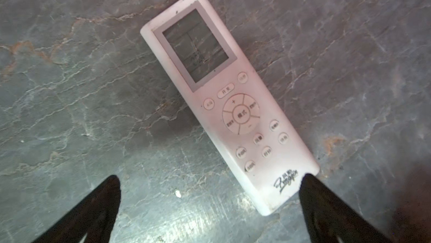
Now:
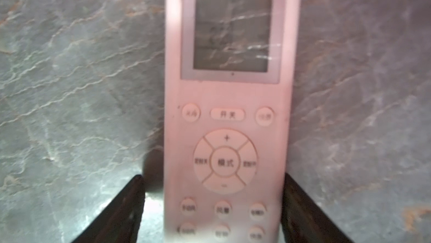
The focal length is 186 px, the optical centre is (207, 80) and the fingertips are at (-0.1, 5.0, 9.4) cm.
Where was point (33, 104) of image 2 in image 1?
[76, 96]
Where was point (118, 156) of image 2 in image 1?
[135, 127]
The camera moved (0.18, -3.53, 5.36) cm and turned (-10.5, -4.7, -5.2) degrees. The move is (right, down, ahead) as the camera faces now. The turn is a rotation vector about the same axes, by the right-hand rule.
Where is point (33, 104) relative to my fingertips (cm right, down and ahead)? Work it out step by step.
In image 1: (76, 96)
Lens distortion: small
Corrected for the turn = (76, 96) rotated by (10.5, 4.7, 5.2) degrees = (98, 51)
Shift in x = 98 − 33 = 65 px
Pixels from centre = 98 − 207 = -109 px
Depth = (focal length × move right − pixels from centre × move ahead) / shift = (186 × 0.18 − (-109) × 5.36) / 65 = (33.48 − (-584.24)) / 65 = 617.72 / 65 = 9.5 cm
Right of the camera = (x − centre x) × depth / focal length = (33 − 207) × 9.5 / 186 = -8.9 cm
Down from the camera = (y − centre y) × depth / focal length = (104 − 80) × 9.5 / 186 = 1.2 cm
From the fingertips = (right, down, depth) − fingertips = (-8.9, 1.2, 9.5) − (-0.1, 5.0, 9.4) = (-8.8, -3.8, 0.1) cm
Between the fingers? no
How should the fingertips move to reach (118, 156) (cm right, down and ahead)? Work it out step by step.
In image 1: (135, 127)
Lens distortion: small
Corrected for the turn = (135, 127) rotated by (10.5, 4.7, 5.2) degrees = (151, 86)
Shift in y = 86 − 156 = -70 px
Pixels from centre = 86 − 80 = 6 px
Depth = (focal length × move down − pixels from centre × move ahead) / shift = (186 × (-3.53) − 6 × 5.36) / (-70) = (-656.58 − 32.16) / (-70) = -688.74 / (-70) = 9.8 cm
Right of the camera ≈ -4.7 cm
Down from the camera ≈ 3.8 cm
From the fingertips = (right, down, depth) − fingertips = (-4.7, 3.8, 9.8) − (-0.1, 5.0, 9.4) = (-4.6, -1.2, 0.4) cm
Between the fingers? maybe
